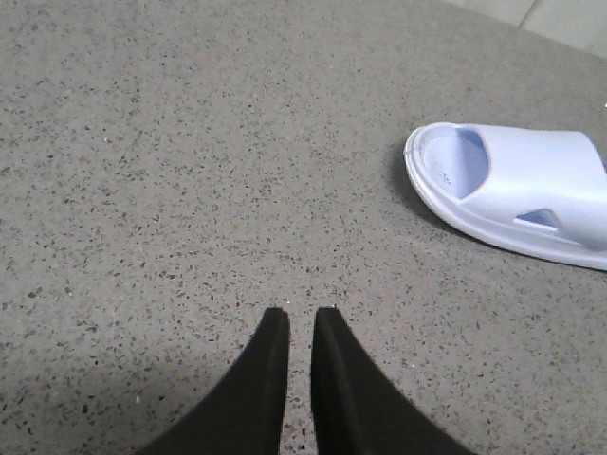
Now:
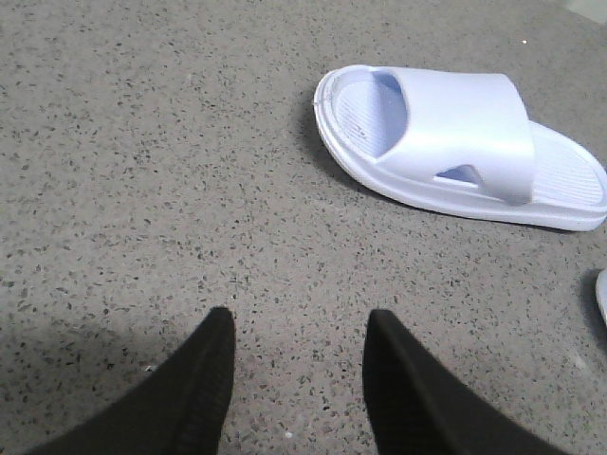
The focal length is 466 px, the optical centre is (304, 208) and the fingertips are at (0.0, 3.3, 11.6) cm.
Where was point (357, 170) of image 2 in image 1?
[442, 209]
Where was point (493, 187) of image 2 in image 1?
[572, 231]
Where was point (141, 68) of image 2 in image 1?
[265, 125]
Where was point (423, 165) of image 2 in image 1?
[504, 207]
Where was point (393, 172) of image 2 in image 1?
[476, 212]
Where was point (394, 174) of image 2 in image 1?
[476, 215]
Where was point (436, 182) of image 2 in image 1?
[517, 224]
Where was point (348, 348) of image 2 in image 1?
[433, 361]
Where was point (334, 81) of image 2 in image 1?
[423, 135]
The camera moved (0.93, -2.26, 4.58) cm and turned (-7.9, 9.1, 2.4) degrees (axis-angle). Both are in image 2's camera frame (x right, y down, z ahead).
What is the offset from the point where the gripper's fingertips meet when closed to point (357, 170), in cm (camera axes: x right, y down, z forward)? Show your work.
In image 1: (442, 209)
Lens distortion: small
Corrected for the turn = (442, 209) rotated by (7.9, -9.1, -2.4) degrees = (364, 141)
Disparity in y = 141 − 170 = -29 px
Pixels from centre = 141 − 208 = -67 px
Depth = (focal length × move down − pixels from centre × move ahead) ÷ disparity = (466 × (-2.26) − (-67) × 4.58) ÷ (-29) = (-1053.16 − (-306.86)) ÷ (-29) = -746.3 ÷ (-29) = 25.7 cm
Right of the camera = (x − centre x) × depth ÷ focal length = (357 − 304) × 25.7 ÷ 466 = 2.9 cm
Down from the camera = (y − centre y) × depth ÷ focal length = (170 − 208) × 25.7 ÷ 466 = -2.1 cm
From the fingertips = (right, down, depth) − fingertips = (2.9, -2.1, 25.7) − (0.0, 3.3, 11.6) = (2.9, -5.4, 14.1) cm
Would the fingertips close on that exact spot? no
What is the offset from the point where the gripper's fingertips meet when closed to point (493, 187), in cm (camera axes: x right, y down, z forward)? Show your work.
In image 1: (572, 231)
Lens distortion: small
Corrected for the turn = (572, 231) rotated by (7.9, -9.1, -2.4) degrees = (481, 158)
Disparity in y = 158 − 187 = -29 px
Pixels from centre = 158 − 208 = -50 px
Depth = (focal length × move down − pixels from centre × move ahead) ÷ disparity = (466 × (-2.26) − (-50) × 4.58) ÷ (-29) = (-1053.16 − (-229)) ÷ (-29) = -824.16 ÷ (-29) = 28.4 cm
Right of the camera = (x − centre x) × depth ÷ focal length = (493 − 304) × 28.4 ÷ 466 = 11.5 cm
Down from the camera = (y − centre y) × depth ÷ focal length = (187 − 208) × 28.4 ÷ 466 = -1.3 cm
From the fingertips = (right, down, depth) − fingertips = (11.5, -1.3, 28.4) − (0.0, 3.3, 11.6) = (11.5, -4.6, 16.8) cm
Would the fingertips close on that exact spot? no
